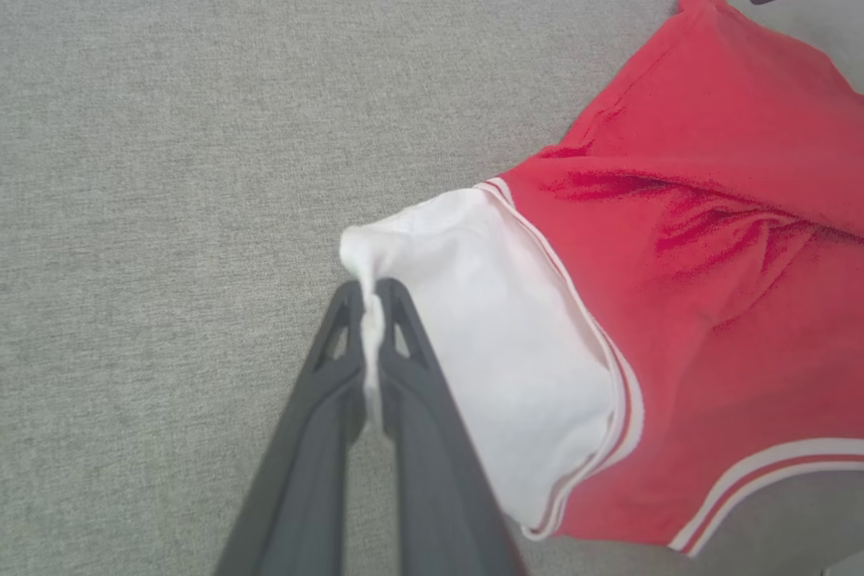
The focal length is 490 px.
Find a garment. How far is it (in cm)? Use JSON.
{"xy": [721, 293], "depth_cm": 22.4}
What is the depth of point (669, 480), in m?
0.196
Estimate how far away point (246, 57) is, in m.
0.250
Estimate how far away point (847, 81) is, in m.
0.340
